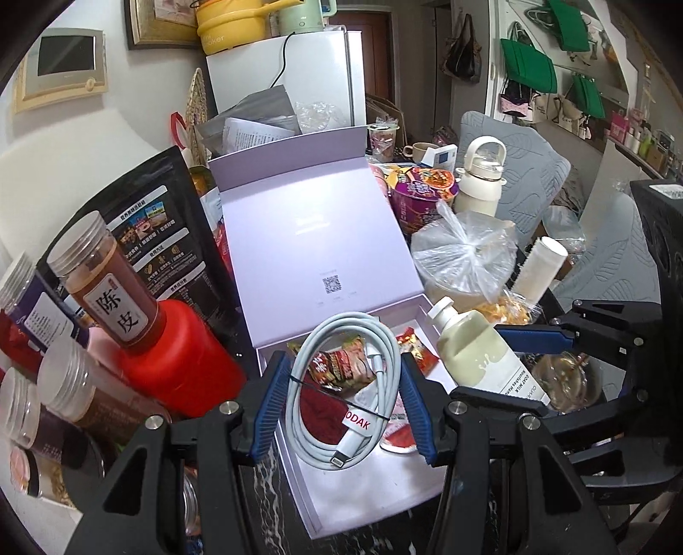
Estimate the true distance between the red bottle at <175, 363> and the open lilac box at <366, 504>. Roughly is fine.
239 millimeters
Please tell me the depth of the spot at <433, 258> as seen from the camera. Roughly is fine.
316 millimeters
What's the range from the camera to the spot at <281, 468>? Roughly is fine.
244 millimeters
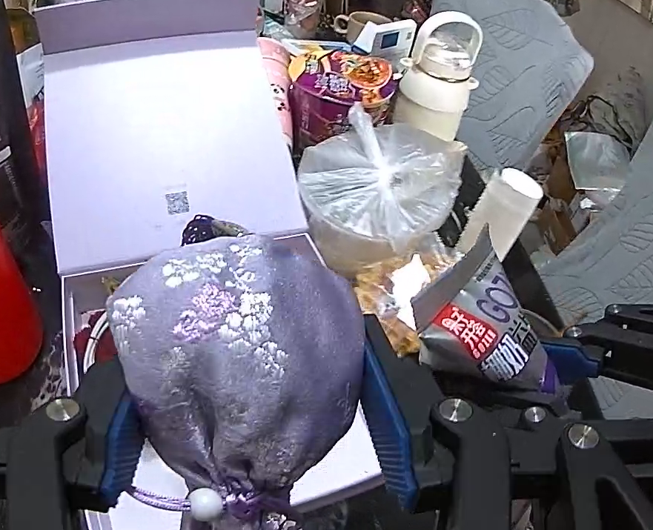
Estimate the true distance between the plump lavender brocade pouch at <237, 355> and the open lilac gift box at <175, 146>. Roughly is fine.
338 millimeters
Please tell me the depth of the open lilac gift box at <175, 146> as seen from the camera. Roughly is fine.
377 millimeters
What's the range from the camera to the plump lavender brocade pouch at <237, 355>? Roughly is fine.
84 millimeters
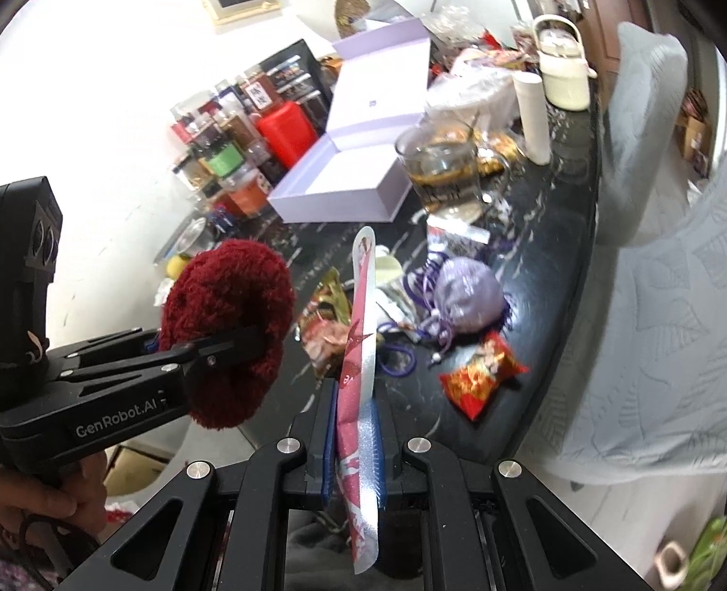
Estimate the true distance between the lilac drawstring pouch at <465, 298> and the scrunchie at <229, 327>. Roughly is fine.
180 millimeters
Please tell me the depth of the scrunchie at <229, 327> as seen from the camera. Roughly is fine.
137 millimeters
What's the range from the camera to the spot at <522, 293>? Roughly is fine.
258 millimeters
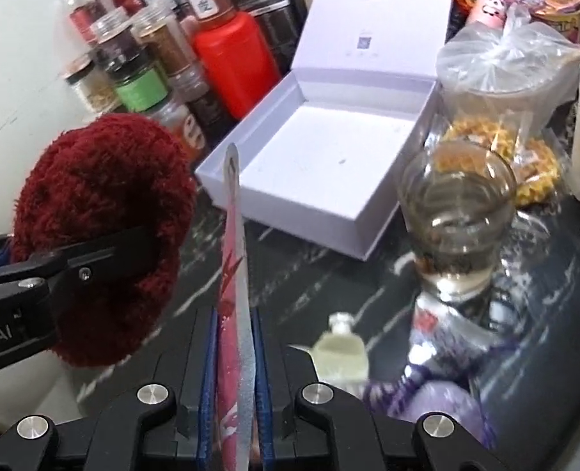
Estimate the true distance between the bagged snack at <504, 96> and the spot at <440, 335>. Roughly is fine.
232 millimeters
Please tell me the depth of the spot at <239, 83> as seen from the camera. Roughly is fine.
541 millimeters
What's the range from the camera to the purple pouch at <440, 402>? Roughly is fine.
226 millimeters
